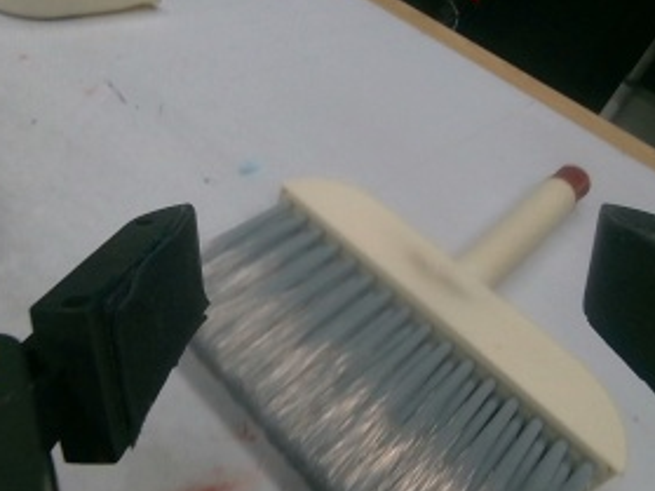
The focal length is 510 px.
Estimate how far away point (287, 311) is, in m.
0.18
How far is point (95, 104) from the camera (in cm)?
25.8
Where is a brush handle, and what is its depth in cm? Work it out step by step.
Location: (531, 219)
Edge pixels: (515, 210), (543, 238)
Apparent size = √((543 − 515)² + (238 − 210)²) = 40 px
Physical size ≈ 2.0 cm
Depth = focal length × physical size ÷ apparent size = 510 × 2.0 ÷ 40 = 25.5 cm
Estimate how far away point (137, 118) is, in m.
0.26
